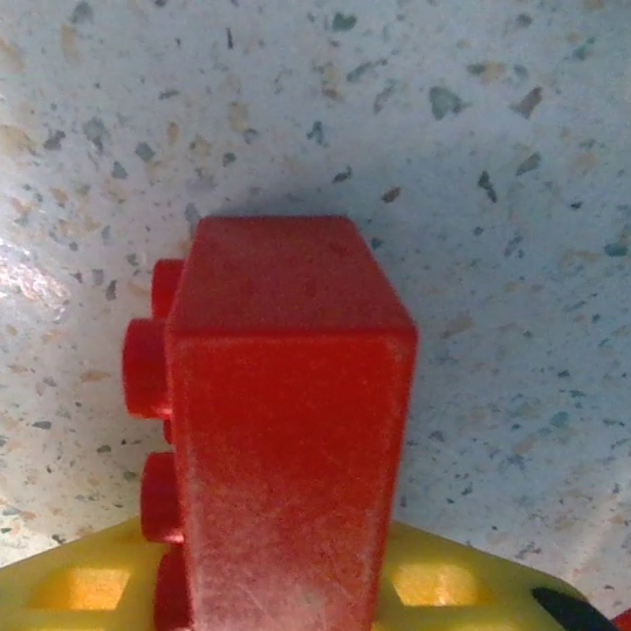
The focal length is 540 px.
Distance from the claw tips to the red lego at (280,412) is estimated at 55 millimeters.
